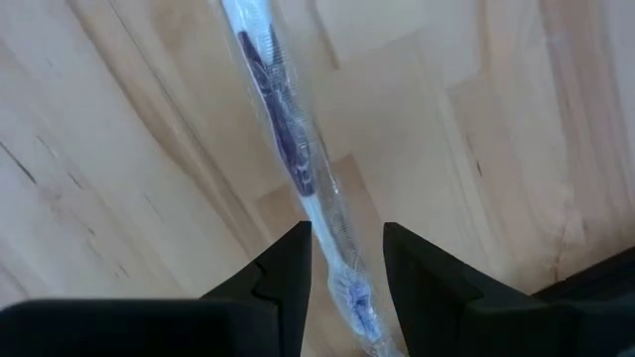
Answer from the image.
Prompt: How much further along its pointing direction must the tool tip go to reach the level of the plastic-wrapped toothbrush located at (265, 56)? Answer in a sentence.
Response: Ignoring sideways offset, the plastic-wrapped toothbrush located at (265, 56) is ahead of the fingertips along the gripper's pointing direction by 1.0 in.

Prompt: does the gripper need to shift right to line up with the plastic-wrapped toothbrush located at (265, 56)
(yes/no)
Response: no

